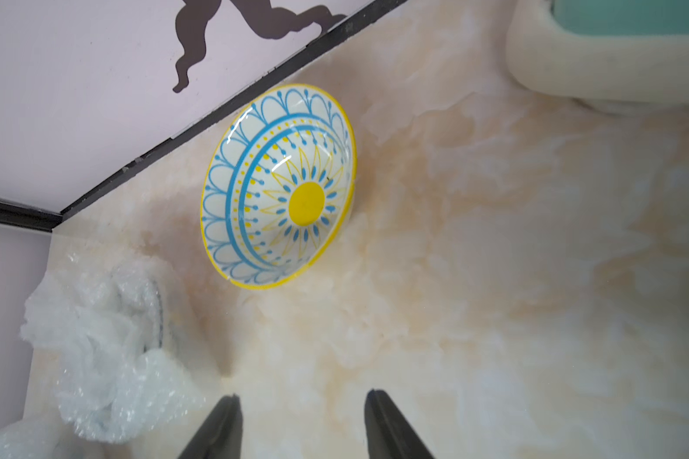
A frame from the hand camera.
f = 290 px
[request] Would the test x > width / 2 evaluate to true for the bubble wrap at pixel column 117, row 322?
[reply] no
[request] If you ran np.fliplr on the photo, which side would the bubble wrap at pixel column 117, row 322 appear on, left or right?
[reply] right
